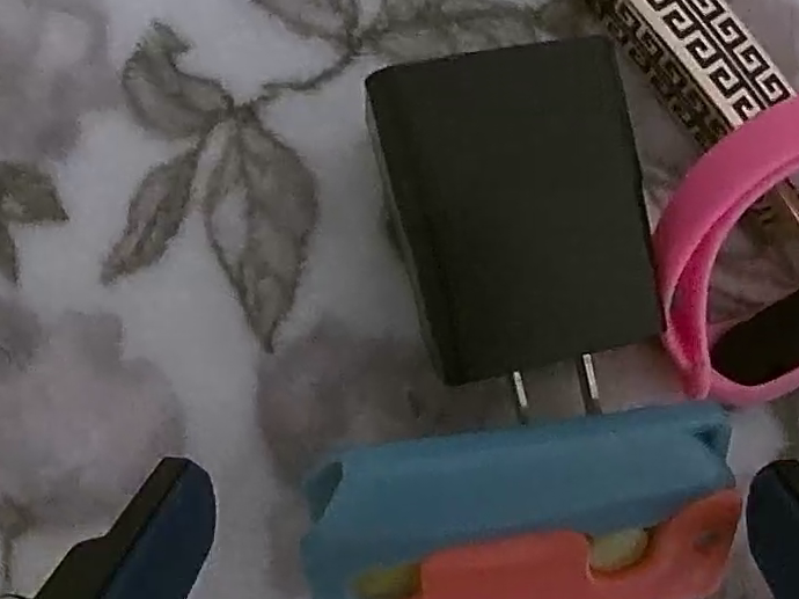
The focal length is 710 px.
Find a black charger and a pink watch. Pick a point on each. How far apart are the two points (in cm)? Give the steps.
Black charger: pixel (508, 159), depth ≈ 10.7 cm
Pink watch: pixel (784, 347), depth ≈ 12.3 cm
Difference in the image plane ≈ 6.0 cm
Depth difference = 12.3 - 10.7 = 1.6 cm
Straight-line distance = √(difference in the image plane² + depth difference²) = √(6.0² + 1.6²) = 6.2 cm
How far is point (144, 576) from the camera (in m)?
0.08
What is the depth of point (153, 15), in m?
0.13
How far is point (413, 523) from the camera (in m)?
0.10
